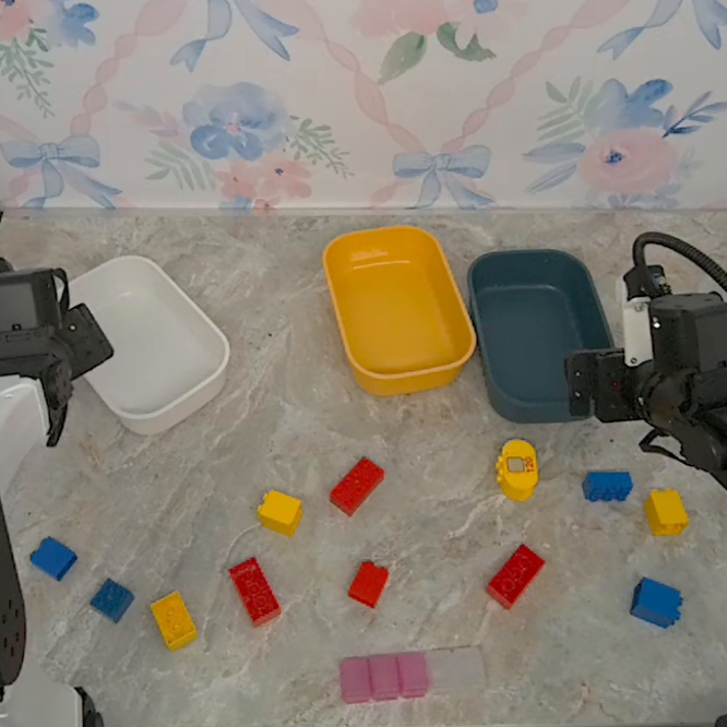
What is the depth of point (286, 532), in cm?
91.3
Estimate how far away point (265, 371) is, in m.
1.057
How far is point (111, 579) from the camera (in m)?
0.878
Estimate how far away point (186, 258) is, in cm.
118.0
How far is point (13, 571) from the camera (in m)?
0.502
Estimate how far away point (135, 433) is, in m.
0.993
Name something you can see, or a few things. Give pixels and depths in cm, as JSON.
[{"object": "yellow rounded 120 lego", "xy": [519, 459], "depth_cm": 94.6}, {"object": "yellow square lego", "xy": [278, 512], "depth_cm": 90.9}, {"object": "red small lego", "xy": [370, 580], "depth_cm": 88.1}, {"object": "yellow plastic container", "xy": [398, 310], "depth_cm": 116.4}, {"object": "yellow long lego", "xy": [171, 609], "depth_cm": 84.8}, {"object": "red lego", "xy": [523, 562], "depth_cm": 88.0}]
